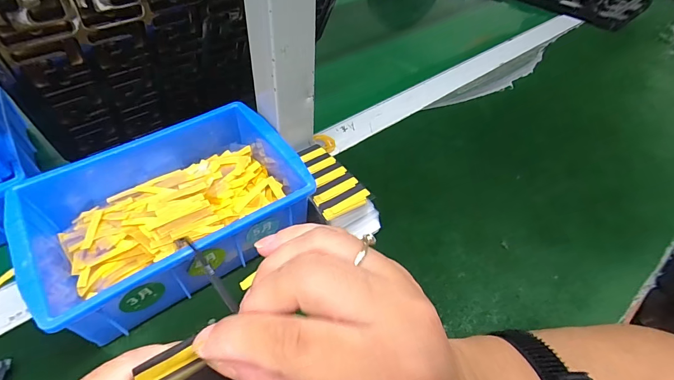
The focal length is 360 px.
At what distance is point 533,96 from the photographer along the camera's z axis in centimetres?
49.5

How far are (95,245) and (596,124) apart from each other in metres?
0.577

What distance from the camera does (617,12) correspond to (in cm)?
65.8

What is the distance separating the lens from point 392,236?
0.329m

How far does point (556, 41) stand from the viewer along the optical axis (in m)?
0.608

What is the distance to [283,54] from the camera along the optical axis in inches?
10.77

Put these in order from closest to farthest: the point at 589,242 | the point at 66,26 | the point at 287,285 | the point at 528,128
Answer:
1. the point at 287,285
2. the point at 66,26
3. the point at 589,242
4. the point at 528,128

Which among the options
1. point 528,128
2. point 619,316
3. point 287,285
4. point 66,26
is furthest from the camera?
point 528,128

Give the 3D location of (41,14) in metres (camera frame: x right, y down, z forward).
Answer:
(-0.182, -0.108, 0.219)

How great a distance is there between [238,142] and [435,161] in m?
0.216

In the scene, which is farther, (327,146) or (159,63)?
(327,146)

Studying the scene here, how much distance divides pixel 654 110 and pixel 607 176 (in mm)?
185

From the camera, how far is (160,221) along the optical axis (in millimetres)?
292

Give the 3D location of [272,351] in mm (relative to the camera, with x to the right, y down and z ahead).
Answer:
(-21, 52, 115)

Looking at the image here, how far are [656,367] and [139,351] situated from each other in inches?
10.08

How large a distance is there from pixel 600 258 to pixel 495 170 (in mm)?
129

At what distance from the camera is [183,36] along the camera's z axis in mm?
308

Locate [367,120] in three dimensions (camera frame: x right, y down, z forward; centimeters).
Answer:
(3.8, -8.7, 44.5)

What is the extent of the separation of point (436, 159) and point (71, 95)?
348 millimetres

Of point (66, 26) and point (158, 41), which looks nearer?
point (66, 26)

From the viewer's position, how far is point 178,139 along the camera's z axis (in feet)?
1.080

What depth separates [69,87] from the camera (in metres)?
0.278
